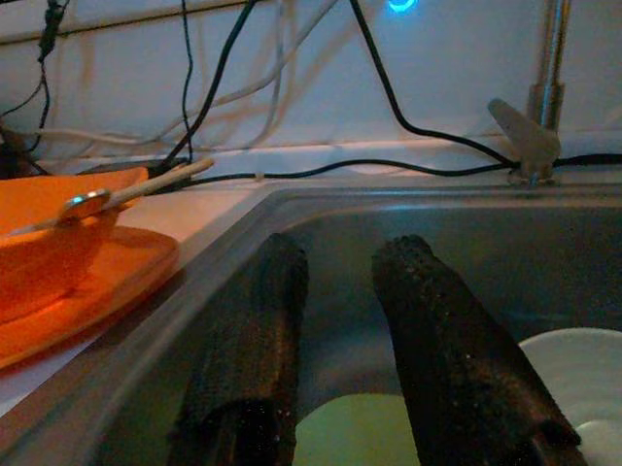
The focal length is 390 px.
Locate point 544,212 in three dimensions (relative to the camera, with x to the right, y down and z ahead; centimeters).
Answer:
(20.3, -1.5, 33.5)

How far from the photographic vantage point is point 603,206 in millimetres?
320

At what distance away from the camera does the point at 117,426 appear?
0.505 feet

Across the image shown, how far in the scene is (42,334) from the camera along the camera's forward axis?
0.638 feet

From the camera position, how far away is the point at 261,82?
441mm

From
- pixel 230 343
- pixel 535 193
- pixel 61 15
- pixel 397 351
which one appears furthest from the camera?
pixel 61 15

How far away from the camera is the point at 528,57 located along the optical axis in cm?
36.4

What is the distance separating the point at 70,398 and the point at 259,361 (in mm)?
128

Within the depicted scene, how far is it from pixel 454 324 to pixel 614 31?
424 millimetres

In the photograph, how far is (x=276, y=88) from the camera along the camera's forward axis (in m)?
0.443

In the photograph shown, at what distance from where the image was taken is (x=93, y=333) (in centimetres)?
19.1

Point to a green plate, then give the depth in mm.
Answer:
(355, 432), 301 mm

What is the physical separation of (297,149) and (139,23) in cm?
23.5

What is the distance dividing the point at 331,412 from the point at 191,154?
0.337 metres

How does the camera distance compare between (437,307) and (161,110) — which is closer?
(437,307)

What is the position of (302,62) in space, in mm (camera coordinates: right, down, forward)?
(-9, -182, 424)

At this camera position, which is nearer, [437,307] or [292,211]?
[437,307]

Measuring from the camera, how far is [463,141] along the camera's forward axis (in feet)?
1.262
